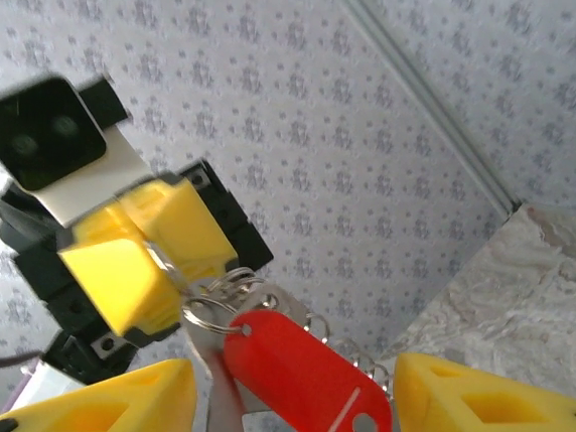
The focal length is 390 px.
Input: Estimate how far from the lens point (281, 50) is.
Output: 28.4 inches
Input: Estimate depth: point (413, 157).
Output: 31.7 inches
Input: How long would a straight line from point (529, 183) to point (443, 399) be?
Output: 33.1 inches
